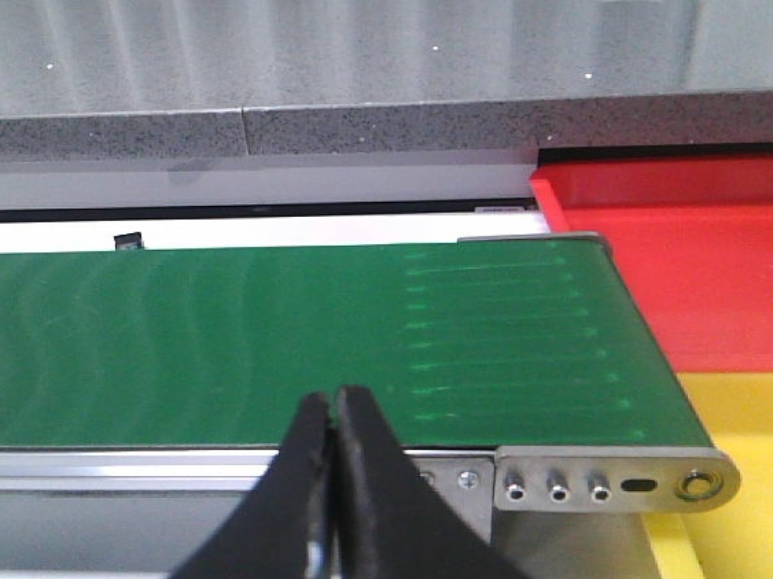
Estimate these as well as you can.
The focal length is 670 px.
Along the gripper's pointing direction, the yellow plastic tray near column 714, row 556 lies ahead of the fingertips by 11.3 cm.
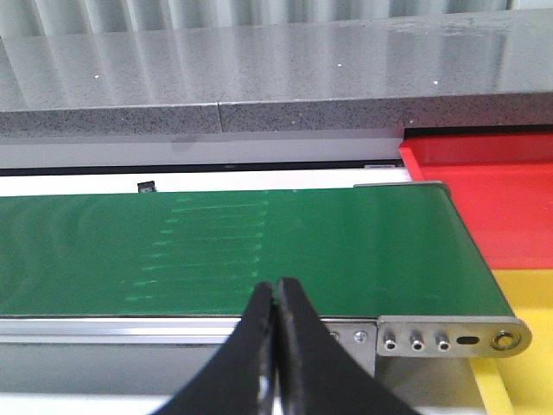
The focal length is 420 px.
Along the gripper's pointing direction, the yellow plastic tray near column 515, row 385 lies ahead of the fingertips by 11.4 cm.
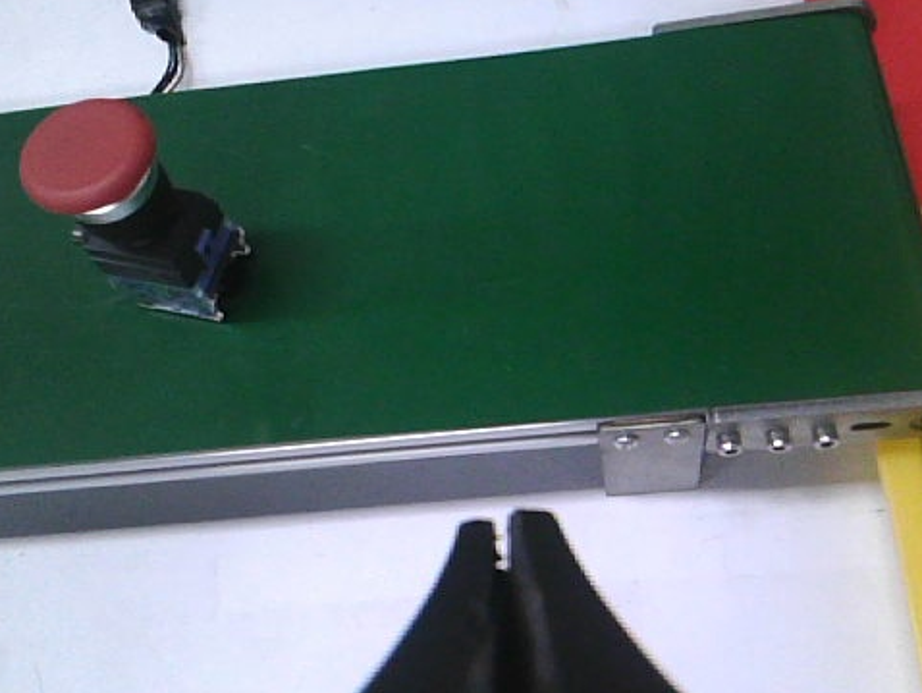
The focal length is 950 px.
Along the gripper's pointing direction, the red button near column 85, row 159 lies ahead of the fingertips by 16.0 cm.
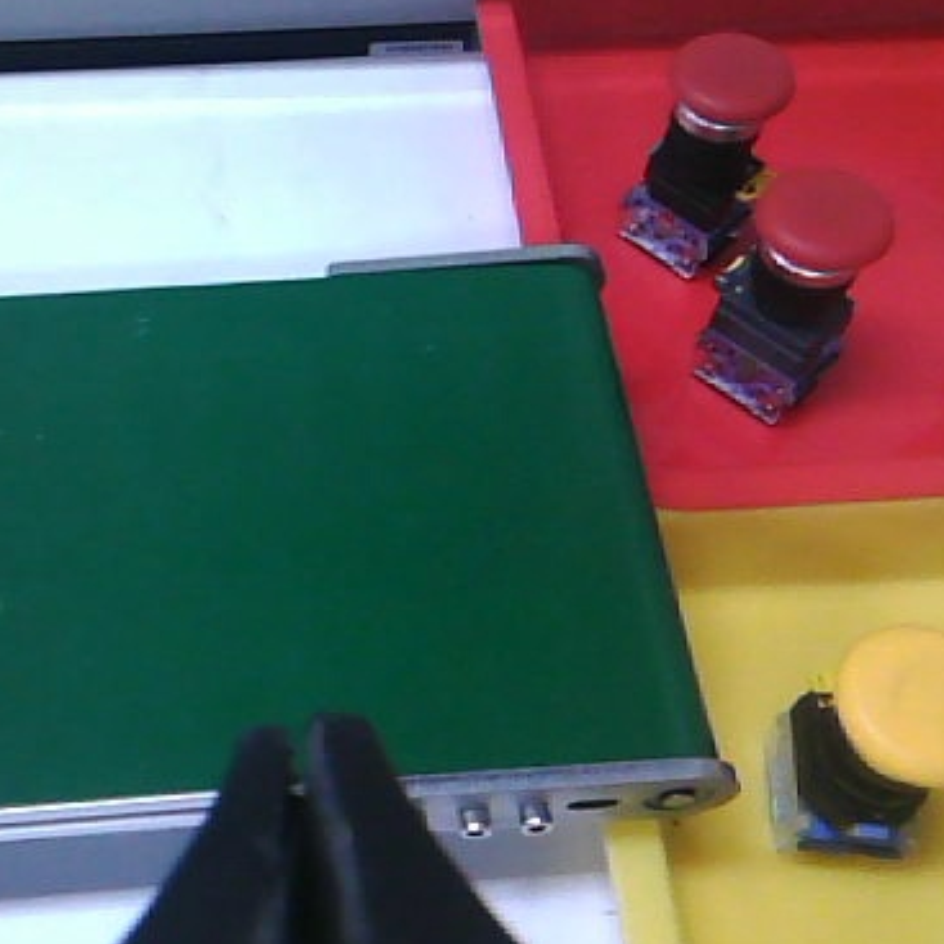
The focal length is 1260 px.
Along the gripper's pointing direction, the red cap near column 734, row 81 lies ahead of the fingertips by 30.9 cm.
